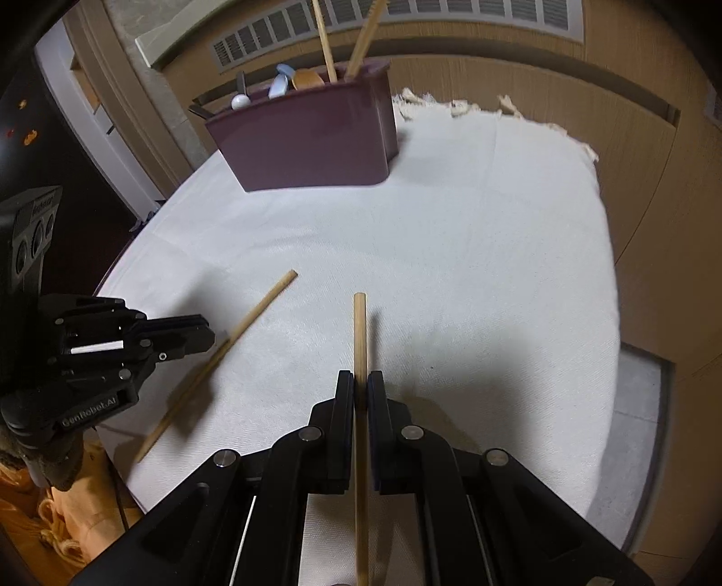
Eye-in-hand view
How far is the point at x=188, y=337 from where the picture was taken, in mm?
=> 153 mm
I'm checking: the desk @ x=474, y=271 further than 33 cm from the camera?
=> no
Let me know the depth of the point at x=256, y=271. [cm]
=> 21.4 cm
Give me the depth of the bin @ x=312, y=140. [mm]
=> 208 mm
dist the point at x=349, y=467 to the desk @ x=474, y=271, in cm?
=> 14.5 cm
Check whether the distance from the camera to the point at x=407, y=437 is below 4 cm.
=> no
